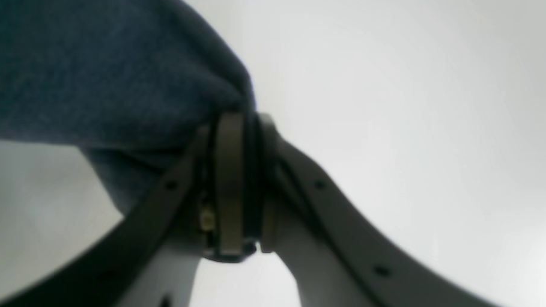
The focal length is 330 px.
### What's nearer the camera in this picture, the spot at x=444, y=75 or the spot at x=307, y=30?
The spot at x=307, y=30.

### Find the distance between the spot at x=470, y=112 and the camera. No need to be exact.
284 mm.

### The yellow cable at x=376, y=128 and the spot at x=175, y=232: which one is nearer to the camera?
I don't see any yellow cable in this image.

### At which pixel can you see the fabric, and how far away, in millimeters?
x=12, y=47, 120 mm

